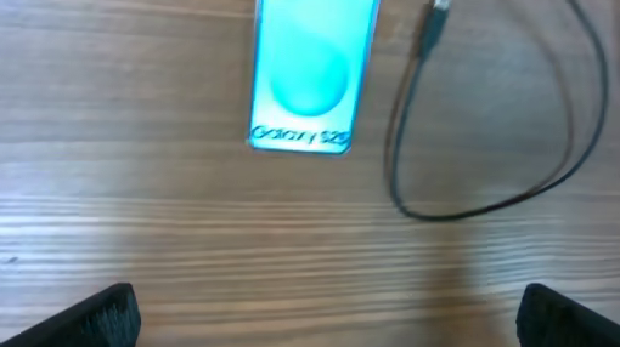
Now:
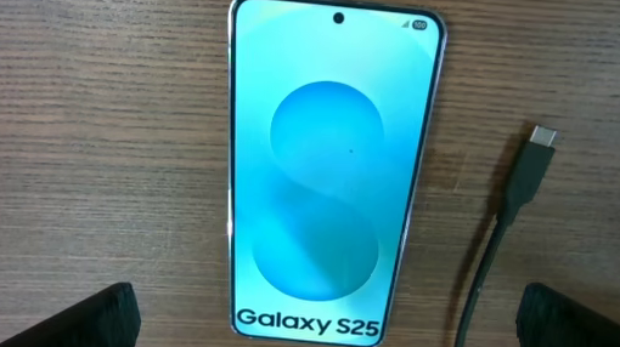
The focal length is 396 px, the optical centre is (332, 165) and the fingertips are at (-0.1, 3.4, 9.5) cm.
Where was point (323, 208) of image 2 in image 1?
[316, 48]
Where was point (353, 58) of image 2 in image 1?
out of view
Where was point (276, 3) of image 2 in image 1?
out of view
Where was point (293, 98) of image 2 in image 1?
out of view
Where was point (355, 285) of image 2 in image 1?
[333, 104]
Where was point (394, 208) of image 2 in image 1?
[359, 46]
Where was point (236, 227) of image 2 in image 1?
[258, 61]
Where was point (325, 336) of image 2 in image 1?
[312, 146]
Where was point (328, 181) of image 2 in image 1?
[320, 27]
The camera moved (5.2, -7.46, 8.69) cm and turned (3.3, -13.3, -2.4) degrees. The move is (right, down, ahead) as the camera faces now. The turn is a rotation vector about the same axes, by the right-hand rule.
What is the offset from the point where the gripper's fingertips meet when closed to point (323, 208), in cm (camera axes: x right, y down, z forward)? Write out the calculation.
Same point in image 1: (316, 48)
Lens distortion: small
Without the rotation = (316, 48) rotated by (-3.3, 13.3, 2.4) degrees = (413, 72)
Shift in y = 72 − 208 = -136 px
Pixels from centre = 72 − 165 = -93 px
Depth = (focal length × move down − pixels from centre × move ahead) ÷ shift = (396 × (-7.46) − (-93) × 8.69) ÷ (-136) = (-2954.16 − (-808.17)) ÷ (-136) = -2145.99 ÷ (-136) = 15.8 cm
Right of the camera = (x − centre x) × depth ÷ focal length = (323 − 332) × 15.8 ÷ 396 = -0.4 cm
Down from the camera = (y − centre y) × depth ÷ focal length = (208 − 165) × 15.8 ÷ 396 = 1.7 cm
From the fingertips = (right, down, depth) − fingertips = (-0.4, 1.7, 15.8) − (-0.1, 3.4, 9.5) = (-0.3, -1.7, 6.3) cm
Between the fingers? no
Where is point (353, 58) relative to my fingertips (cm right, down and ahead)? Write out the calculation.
Same point in image 1: out of view, so can't triangulate
Depth ≈ 13.1 cm
Right of the camera = (x − centre x) × depth ÷ focal length = (353 − 332) × 13.1 ÷ 396 = 0.7 cm
Down from the camera = (y − centre y) × depth ÷ focal length = (58 − 165) × 13.1 ÷ 396 = -3.5 cm
From the fingertips = (right, down, depth) − fingertips = (0.7, -3.5, 13.1) − (-0.1, 3.4, 9.5) = (0.8, -6.9, 3.6) cm
Between the fingers? no
